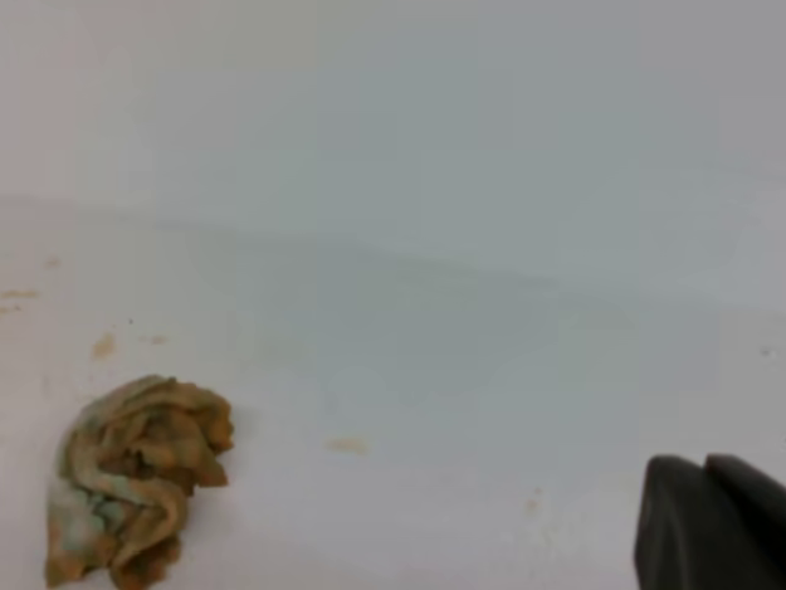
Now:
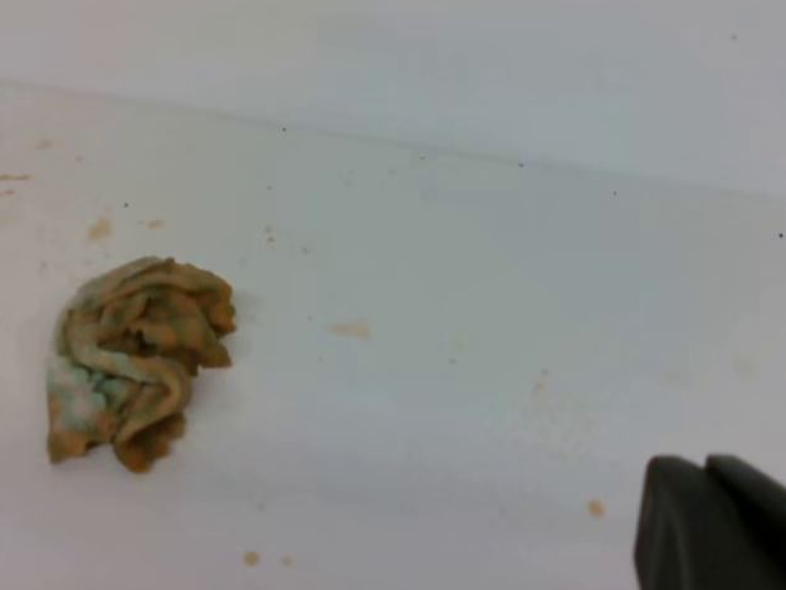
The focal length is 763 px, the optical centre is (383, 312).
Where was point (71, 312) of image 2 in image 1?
[74, 434]
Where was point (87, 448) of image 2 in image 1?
[84, 572]
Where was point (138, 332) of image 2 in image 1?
[138, 452]
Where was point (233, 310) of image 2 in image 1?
[231, 427]
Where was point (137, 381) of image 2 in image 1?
[136, 504]
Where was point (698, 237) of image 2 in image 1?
[682, 350]
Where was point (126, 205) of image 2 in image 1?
[129, 322]
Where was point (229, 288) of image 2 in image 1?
[228, 406]
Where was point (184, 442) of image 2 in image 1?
[179, 565]
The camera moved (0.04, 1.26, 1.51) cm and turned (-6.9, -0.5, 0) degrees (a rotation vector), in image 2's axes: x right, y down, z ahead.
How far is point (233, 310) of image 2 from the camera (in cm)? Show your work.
Same point in image 1: (231, 427)
Lens distortion: small
Without the rotation = (231, 427) rotated by (6.9, 0.5, 0) degrees = (240, 334)
Shift in y = 334 - 310 = 24 px
Pixels from centre = 334 - 312 = 22 px
Depth = (focal length * move down - pixels from centre * move ahead) / shift = (763 * 1.26 - 22 * 1.51) / 24 = (961.38 - 33.22) / 24 = 928.16 / 24 = 38.7 cm
